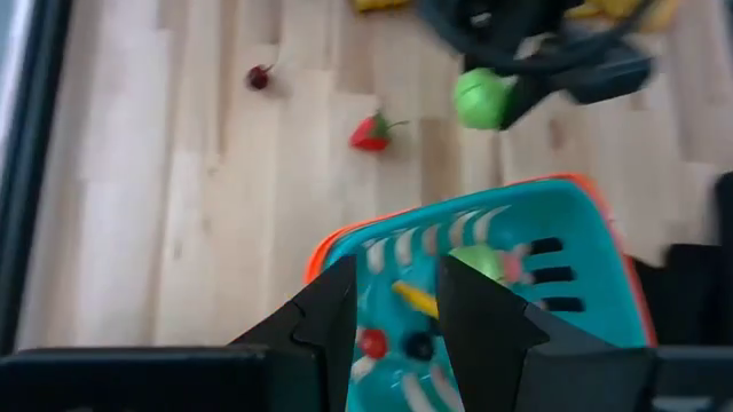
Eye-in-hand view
Query: From the surface at [511, 54], how far is the surface at [636, 140]?
Result: 280 mm
Query: Checking: how far is the surface at [209, 124] from my camera right now?
Result: 333 mm
Query: how much behind the surface at [534, 21] is the surface at [589, 304]
Result: 84 mm
Query: Estimate depth: the surface at [636, 140].
Result: 408 mm
Query: i need the depth for the surface at [281, 229]
Result: 327 mm
Query: What's the range from the camera to the surface at [143, 270]?
Result: 302 mm
Query: Is the surface at [511, 54] nearer than 130 mm to the camera or not?
Result: No
Query: Estimate how far the surface at [209, 124] lies from the surface at [589, 304] in the physical scene.
Result: 364 mm
